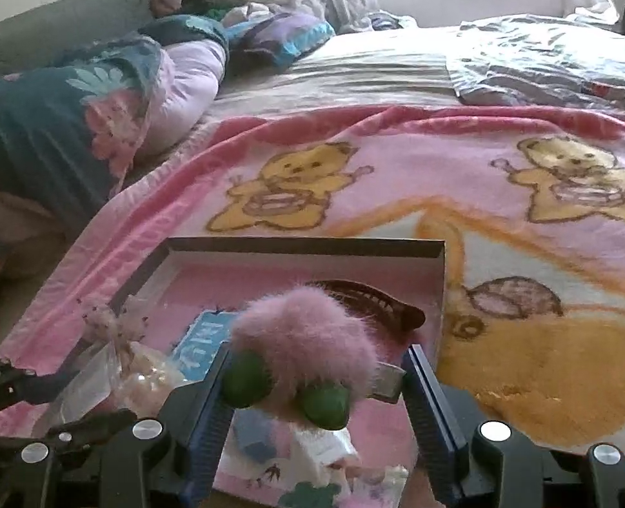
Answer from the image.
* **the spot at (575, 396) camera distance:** 21.2 centimeters.
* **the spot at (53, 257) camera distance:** 58.1 centimeters.
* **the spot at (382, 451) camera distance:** 22.3 centimeters.
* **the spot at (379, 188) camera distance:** 46.8 centimeters.
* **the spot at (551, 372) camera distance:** 23.3 centimeters.
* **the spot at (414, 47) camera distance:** 108.3 centimeters.
